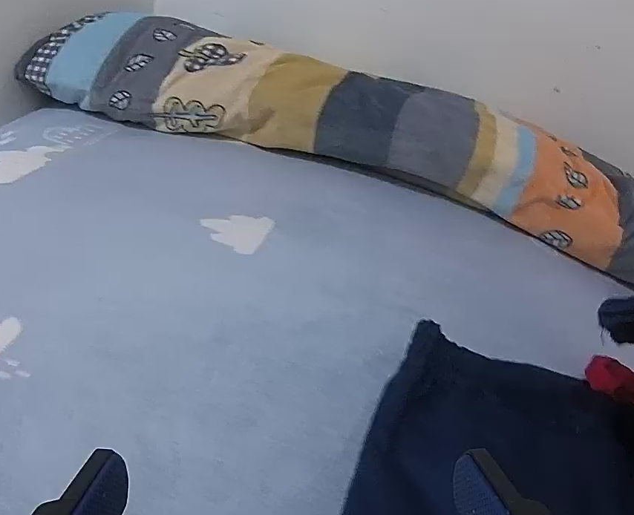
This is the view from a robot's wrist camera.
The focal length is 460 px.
the light blue bed at (117, 308) depth (from camera): 0.36 m.
camera-to-surface at (473, 367) distance: 0.35 m.
sensor-to-long patchwork bolster at (443, 143) distance: 0.65 m.
the surface at (157, 175) depth (from camera): 0.59 m.
the surface at (95, 274) → the light blue bed at (117, 308) length: 0.06 m.
the surface at (381, 188) z distance from camera: 0.68 m.
camera depth of the surface at (95, 274): 0.39 m.
